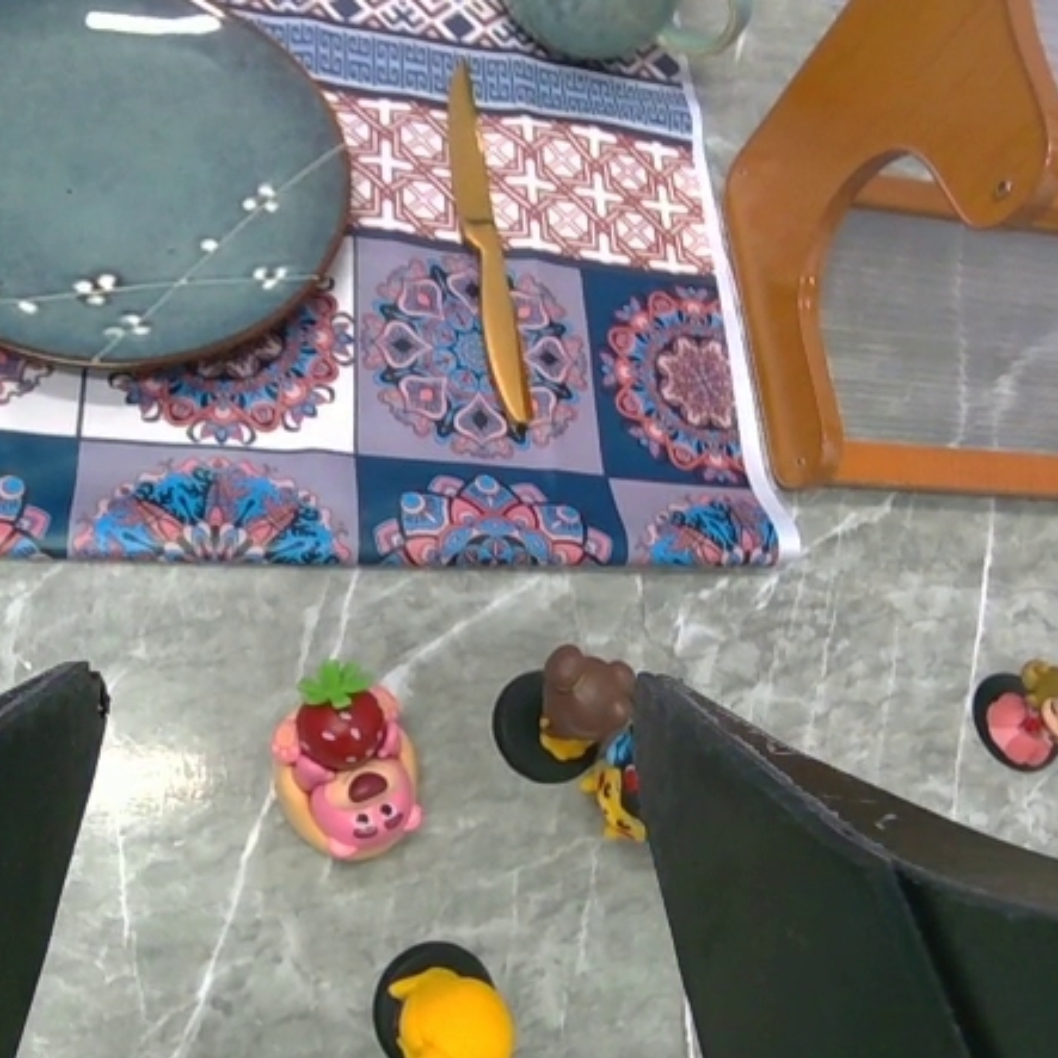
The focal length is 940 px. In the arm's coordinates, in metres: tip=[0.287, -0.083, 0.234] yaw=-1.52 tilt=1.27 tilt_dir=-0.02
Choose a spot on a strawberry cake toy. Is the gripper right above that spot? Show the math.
Strawberry cake toy: pixel (345, 758)
Where the gripper would land: (258, 839)
Offset right in the picture ≈ 0.024 m
Offset up in the picture ≈ 0.023 m
Picture right, in the arm's axes = (cos(yaw), sin(yaw)) = (cos(-1.52), sin(-1.52)) = (0.051, -0.999)
Picture up, in the arm's axes = (-sin(yaw), cos(yaw)) = (0.999, 0.051)
Move = offset right × picture right + offset up × picture up = 0.024 × (0.051, -0.999) + 0.023 × (0.999, 0.051) = (0.024, -0.023) m
Goal = tip + move = (0.287, -0.083) + (0.024, -0.023) = (0.311, -0.106) m
Length of the move = √(0.024² + (-0.023)²) = 0.033 m
Lined up (within 0.02 m)? 0.033 ≥ 0.02, so no
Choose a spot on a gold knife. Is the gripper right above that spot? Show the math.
Gold knife: pixel (466, 161)
Where the gripper would land: (258, 839)
Offset right in the picture ≈ 0.081 m
Offset up in the picture ≈ 0.333 m
Picture right, in the arm's axes = (cos(yaw), sin(yaw)) = (cos(-1.52), sin(-1.52)) = (0.051, -0.999)
Picture up, in the arm's axes = (-sin(yaw), cos(yaw)) = (0.999, 0.051)
Move = offset right × picture right + offset up × picture up = 0.081 × (0.051, -0.999) + 0.333 × (0.999, 0.051) = (0.337, -0.064) m
Goal = tip + move = (0.287, -0.083) + (0.337, -0.064) = (0.624, -0.147) m
Length of the move = √(0.337² + (-0.064)²) = 0.343 m
Lined up (within 0.02 m)? 0.343 ≥ 0.02, so no
